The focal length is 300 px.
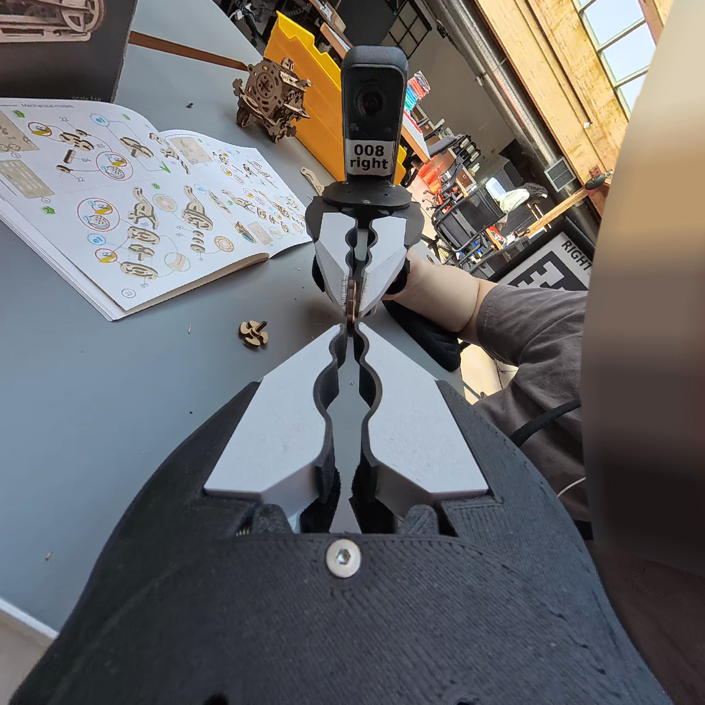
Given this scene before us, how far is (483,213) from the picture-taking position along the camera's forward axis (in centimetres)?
405.6

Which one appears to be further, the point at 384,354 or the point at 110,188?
the point at 110,188

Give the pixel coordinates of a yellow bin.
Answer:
(304, 76)

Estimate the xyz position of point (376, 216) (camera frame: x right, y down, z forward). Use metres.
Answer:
(0.019, -0.107, 0.233)

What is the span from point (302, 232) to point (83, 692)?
365 mm

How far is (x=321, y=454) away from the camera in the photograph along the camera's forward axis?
7.3 cm

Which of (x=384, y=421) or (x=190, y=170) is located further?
(x=190, y=170)

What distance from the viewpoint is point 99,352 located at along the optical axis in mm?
148

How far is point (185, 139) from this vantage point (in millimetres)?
276

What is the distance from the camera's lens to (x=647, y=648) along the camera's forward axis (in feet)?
0.625

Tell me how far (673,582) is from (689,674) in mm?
45

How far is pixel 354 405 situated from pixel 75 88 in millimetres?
306

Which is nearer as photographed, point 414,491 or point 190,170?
point 414,491

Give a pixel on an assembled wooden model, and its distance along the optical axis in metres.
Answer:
[270,99], 0.374 metres

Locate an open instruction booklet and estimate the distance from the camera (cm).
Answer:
[152,214], 19.9 cm

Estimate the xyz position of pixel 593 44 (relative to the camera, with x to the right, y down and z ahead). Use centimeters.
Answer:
(381.2, -485.5, 467.0)

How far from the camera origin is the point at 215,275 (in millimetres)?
222

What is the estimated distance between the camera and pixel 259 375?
0.208m

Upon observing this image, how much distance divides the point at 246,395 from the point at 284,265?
23.3cm

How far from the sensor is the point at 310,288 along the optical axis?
31.0 centimetres

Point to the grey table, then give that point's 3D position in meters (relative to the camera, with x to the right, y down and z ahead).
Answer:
(95, 401), at (-0.119, 0.022, 0.137)
